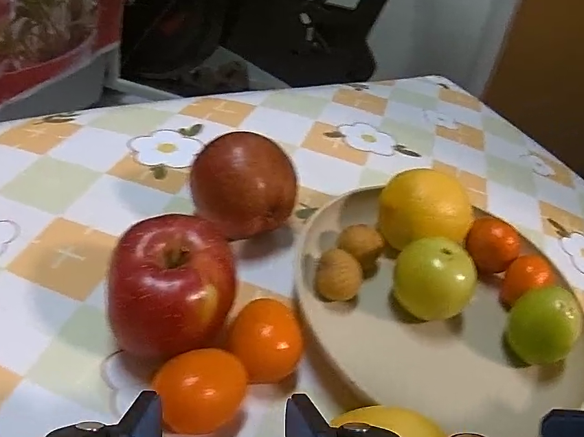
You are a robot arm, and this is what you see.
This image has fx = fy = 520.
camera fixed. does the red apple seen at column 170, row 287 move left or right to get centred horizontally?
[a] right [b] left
[a] right
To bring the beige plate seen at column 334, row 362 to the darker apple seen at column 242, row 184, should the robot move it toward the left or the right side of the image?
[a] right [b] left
[b] left
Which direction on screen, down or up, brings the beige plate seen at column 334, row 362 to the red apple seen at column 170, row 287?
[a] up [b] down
[a] up
